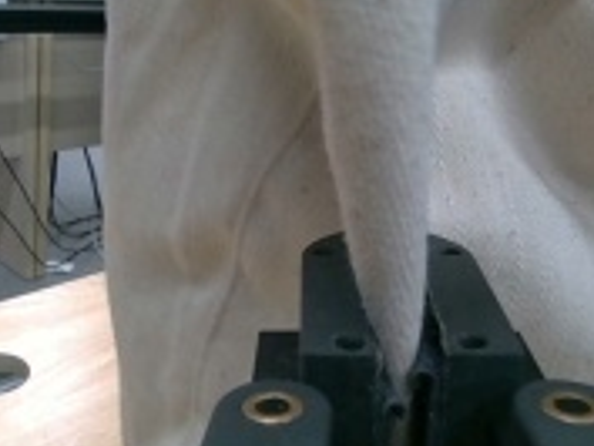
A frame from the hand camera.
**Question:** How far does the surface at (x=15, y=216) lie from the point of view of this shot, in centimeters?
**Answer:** Estimated at 169.1 cm.

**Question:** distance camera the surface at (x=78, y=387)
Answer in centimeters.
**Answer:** 51.0 cm.

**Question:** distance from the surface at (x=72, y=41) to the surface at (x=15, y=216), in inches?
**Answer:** Best guess: 16.6 in.

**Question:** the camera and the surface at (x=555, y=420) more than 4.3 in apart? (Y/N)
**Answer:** N

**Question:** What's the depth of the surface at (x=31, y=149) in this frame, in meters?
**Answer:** Looks like 1.637 m.

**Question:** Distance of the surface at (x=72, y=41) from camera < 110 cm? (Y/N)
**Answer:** N

